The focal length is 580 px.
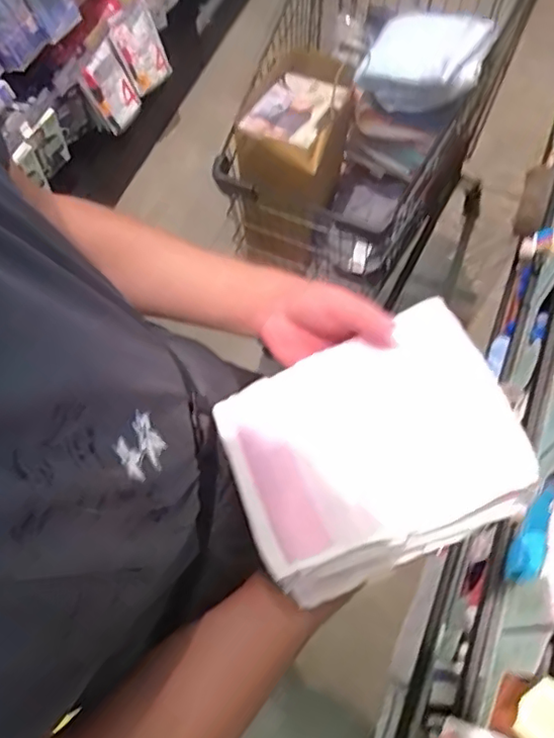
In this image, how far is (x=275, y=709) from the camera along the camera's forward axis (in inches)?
49.42

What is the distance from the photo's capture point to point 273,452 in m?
0.416

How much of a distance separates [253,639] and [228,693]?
35mm

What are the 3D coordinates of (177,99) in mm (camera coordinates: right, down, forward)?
(-354, -957, 2053)

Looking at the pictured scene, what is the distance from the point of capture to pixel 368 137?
1149 mm

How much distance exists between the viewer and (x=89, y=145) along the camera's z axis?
65.64 inches

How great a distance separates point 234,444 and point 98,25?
5.074 feet

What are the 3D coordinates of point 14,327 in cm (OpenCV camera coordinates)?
(-12.6, -2.0, 27.9)

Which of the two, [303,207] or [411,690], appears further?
[303,207]

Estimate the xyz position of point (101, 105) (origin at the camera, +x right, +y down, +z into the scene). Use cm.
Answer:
(-49.5, -74.3, 163.0)

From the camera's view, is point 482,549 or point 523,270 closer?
point 482,549

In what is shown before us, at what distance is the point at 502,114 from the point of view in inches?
81.95

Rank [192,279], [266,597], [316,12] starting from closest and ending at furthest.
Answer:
[266,597], [192,279], [316,12]

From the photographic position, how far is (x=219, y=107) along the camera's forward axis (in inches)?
80.56

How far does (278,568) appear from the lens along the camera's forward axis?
380mm

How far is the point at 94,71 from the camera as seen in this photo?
5.186 feet

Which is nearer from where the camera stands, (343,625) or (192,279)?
(192,279)

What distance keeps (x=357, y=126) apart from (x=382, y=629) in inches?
42.67

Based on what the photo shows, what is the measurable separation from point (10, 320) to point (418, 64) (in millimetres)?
1053

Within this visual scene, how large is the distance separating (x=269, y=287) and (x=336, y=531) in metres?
0.209

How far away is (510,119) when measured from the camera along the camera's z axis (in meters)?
2.073

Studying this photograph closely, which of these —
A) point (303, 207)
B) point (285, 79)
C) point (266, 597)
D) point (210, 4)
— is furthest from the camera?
point (210, 4)

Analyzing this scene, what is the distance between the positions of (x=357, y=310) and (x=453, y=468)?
0.440 ft
